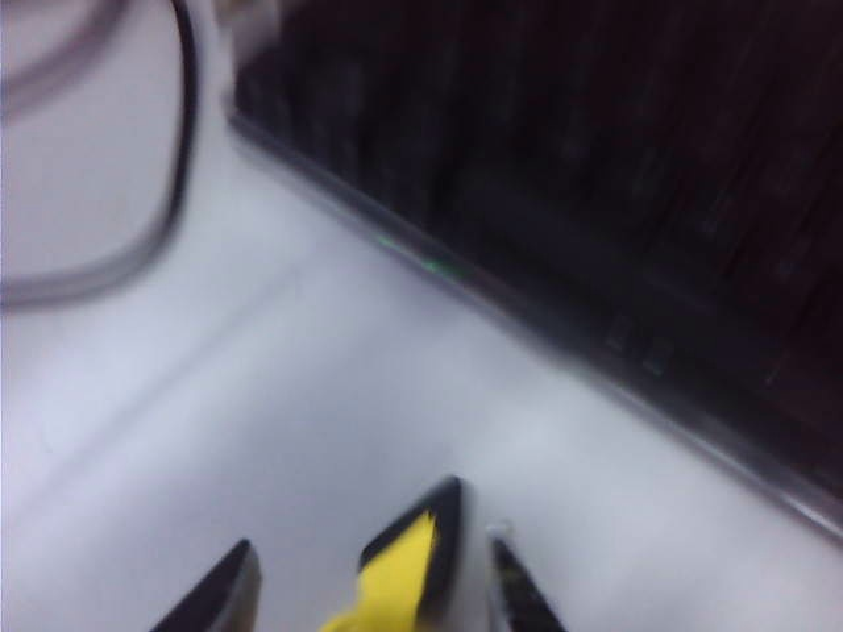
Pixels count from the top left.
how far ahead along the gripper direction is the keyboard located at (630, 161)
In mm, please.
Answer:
75 mm
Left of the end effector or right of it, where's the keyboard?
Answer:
right
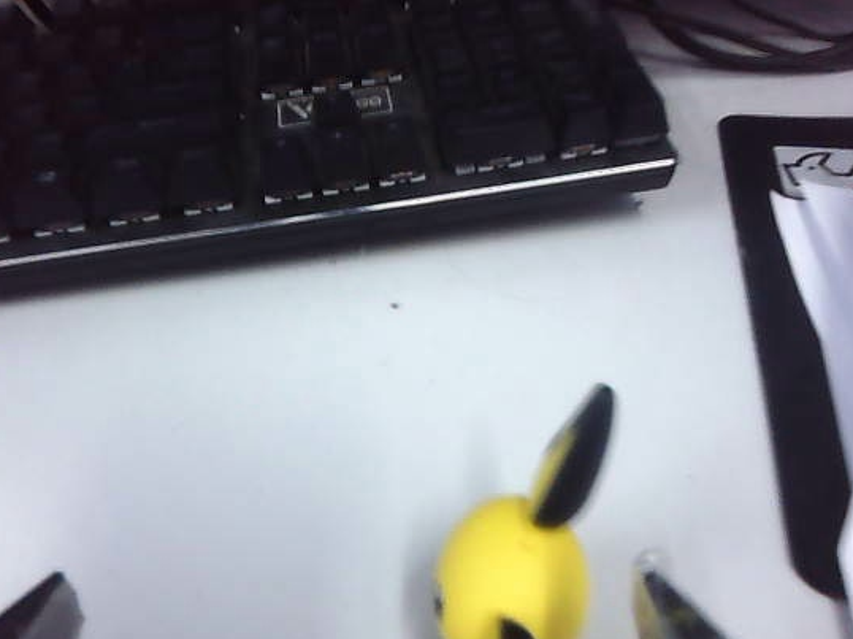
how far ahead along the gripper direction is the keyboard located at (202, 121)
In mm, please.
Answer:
185 mm
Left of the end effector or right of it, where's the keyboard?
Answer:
left
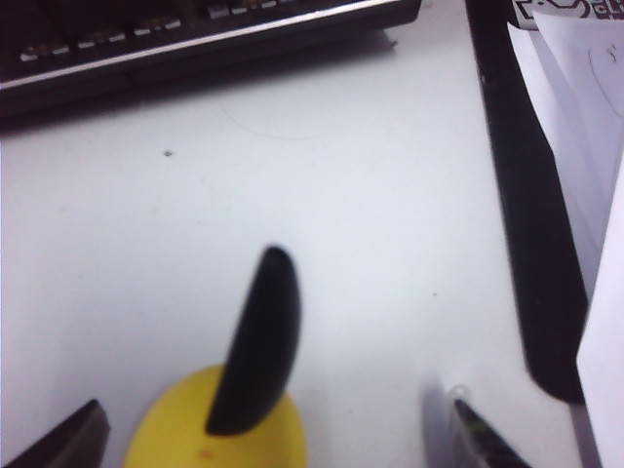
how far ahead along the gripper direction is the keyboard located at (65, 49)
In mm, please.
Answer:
94 mm
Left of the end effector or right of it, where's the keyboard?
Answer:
left
